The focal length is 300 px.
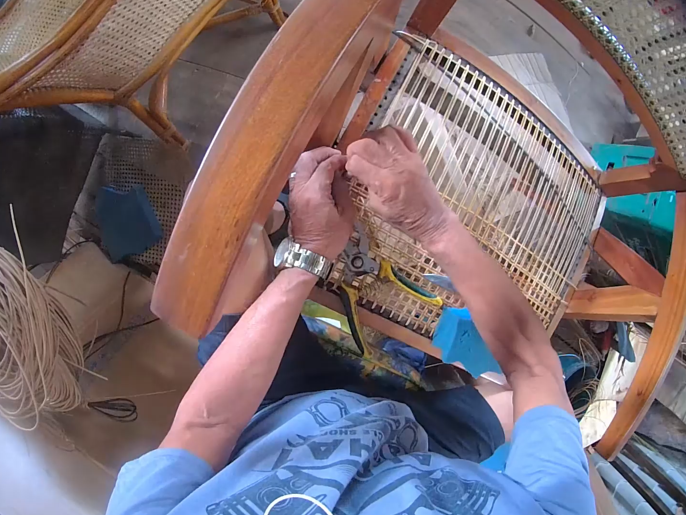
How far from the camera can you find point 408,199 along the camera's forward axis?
31.0 cm

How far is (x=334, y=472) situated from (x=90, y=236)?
3.708 feet

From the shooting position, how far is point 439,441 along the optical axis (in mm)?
433

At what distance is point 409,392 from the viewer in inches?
20.31

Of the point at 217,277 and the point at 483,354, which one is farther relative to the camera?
the point at 483,354

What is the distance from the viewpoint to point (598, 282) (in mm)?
826

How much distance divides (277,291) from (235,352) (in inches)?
3.29

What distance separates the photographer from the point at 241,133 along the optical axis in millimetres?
119

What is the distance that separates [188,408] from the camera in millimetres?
251

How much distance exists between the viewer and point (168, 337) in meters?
0.764

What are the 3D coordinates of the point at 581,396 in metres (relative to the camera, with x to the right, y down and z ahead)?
(0.899, 0.482, 0.729)

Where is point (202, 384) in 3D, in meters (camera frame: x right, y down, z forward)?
(-0.148, 0.134, 0.267)

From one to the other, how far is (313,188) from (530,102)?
1.305 ft

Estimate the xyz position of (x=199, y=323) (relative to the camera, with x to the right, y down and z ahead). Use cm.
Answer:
(-7.1, 3.2, 13.1)

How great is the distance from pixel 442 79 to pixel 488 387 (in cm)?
55.4

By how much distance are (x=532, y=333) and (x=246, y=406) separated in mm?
340

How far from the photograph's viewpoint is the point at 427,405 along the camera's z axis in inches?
18.90

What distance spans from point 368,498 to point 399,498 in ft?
0.079

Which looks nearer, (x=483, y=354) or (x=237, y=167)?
(x=237, y=167)

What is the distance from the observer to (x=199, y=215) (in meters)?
0.123
